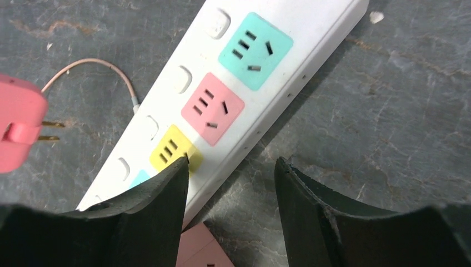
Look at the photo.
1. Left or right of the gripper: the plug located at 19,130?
Left.
